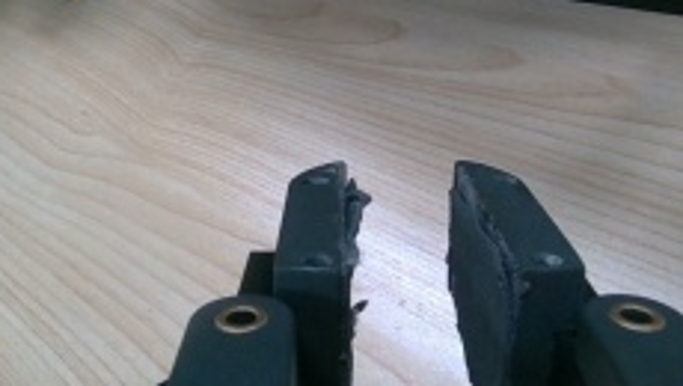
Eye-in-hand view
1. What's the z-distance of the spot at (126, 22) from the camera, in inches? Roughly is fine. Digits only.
13
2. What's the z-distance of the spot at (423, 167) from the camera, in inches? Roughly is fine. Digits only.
8
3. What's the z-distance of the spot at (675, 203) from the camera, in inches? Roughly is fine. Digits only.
7
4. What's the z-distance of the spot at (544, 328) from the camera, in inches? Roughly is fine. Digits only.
3
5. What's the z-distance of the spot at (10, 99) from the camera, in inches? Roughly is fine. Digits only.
13
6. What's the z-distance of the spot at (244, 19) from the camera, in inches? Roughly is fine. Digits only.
11
